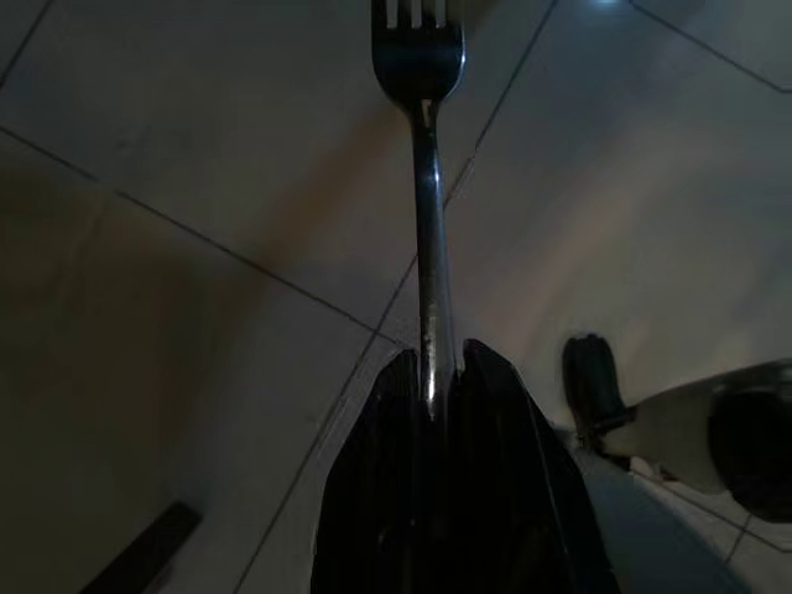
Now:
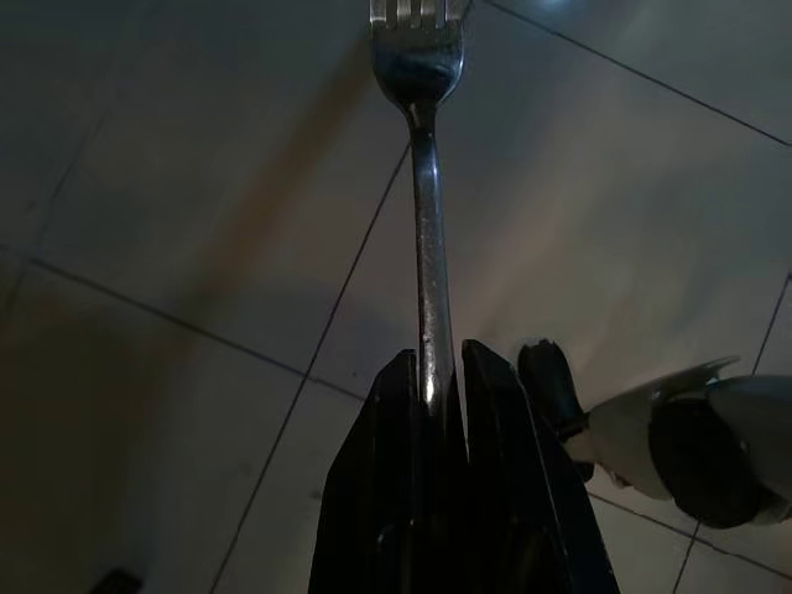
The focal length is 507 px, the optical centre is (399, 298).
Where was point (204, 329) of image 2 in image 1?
[279, 278]
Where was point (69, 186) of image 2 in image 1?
[160, 129]
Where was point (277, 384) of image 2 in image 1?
[346, 336]
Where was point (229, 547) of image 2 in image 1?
[286, 489]
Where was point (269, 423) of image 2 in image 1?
[335, 374]
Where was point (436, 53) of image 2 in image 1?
moved
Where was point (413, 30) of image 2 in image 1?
moved
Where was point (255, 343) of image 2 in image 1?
[328, 295]
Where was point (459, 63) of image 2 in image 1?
moved
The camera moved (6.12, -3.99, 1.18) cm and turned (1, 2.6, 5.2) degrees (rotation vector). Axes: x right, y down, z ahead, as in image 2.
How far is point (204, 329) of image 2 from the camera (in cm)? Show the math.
Same point in image 1: (279, 278)
Lens distortion: small
Corrected for the turn = (279, 278) rotated by (-1, -2.6, -5.2) degrees = (254, 299)
Parallax in x = 254 - 204 = 50 px
Pixels from centre = 254 - 399 = -145 px
Depth = (focal length · move right - pixels from centre · move ahead) / parallax = (507 · 6.12 - (-145) · 1.18) / 50 = (3102.84 - (-171.1)) / 50 = 3273.94 / 50 = 65.5 cm
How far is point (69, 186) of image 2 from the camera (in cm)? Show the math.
Same point in image 1: (160, 129)
Lens distortion: small
Corrected for the turn = (160, 129) rotated by (-1, -2.6, -5.2) degrees = (118, 159)
Parallax in x = 118 - 69 = 49 px
Pixels from centre = 118 - 399 = -281 px
Depth = (focal length · move right - pixels from centre · move ahead) / parallax = (507 · 6.12 - (-281) · 1.18) / 49 = (3102.84 - (-331.58)) / 49 = 3434.42 / 49 = 70.1 cm
